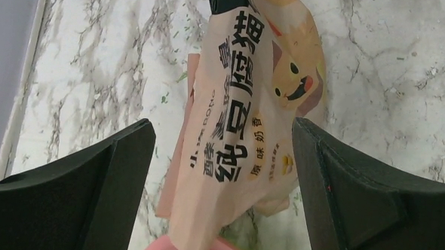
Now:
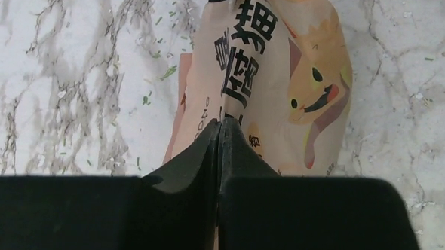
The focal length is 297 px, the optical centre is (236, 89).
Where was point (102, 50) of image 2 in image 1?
[130, 59]
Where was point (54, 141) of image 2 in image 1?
[89, 135]
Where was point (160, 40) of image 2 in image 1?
[176, 50]
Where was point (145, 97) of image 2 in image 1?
[163, 97]
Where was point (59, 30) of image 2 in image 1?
[96, 45]
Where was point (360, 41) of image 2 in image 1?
[341, 45]
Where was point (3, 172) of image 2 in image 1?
[48, 161]
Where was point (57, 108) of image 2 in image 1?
[93, 107]
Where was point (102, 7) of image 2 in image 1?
[131, 25]
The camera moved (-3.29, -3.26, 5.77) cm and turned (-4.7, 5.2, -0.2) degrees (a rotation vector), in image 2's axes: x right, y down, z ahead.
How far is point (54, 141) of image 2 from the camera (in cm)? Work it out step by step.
Match in image 1: (89, 135)
Lens distortion: small
With the camera's turn undone = (89, 135) rotated by (4.7, -5.2, 0.2) degrees = (55, 111)
Shift in y = 111 - 141 = -30 px
Pixels from centre = 111 - 89 = 22 px
Depth = (focal length × move down - pixels from centre × move ahead) / shift = (297 × (-3.26) - 22 × 5.77) / (-30) = (-968.22 - 126.94) / (-30) = -1095.16 / (-30) = 36.5 cm
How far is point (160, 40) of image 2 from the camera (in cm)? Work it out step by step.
Match in image 1: (176, 50)
Lens distortion: small
With the camera's turn undone = (176, 50) rotated by (4.7, -5.2, 0.2) degrees = (146, 23)
Shift in y = 23 - 40 = -17 px
Pixels from centre = 23 - 89 = -66 px
Depth = (focal length × move down - pixels from centre × move ahead) / shift = (297 × (-3.26) - (-66) × 5.77) / (-17) = (-968.22 - (-380.82)) / (-17) = -587.4 / (-17) = 34.6 cm
